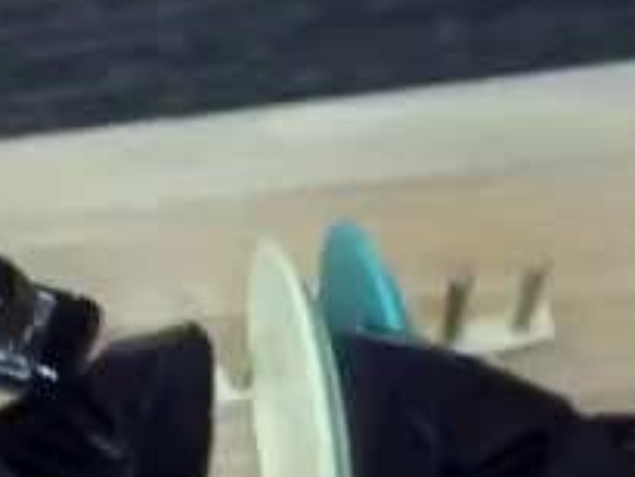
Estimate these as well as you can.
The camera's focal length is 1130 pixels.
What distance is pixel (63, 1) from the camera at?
154.3 centimeters.
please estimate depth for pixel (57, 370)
40.2 centimeters.
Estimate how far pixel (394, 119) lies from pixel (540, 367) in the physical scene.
11.6 centimeters.
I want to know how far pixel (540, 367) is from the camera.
41.2 centimeters.
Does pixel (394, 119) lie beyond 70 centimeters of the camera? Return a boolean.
False
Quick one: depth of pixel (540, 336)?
40.6 centimeters.
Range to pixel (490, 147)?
45.0 centimeters.
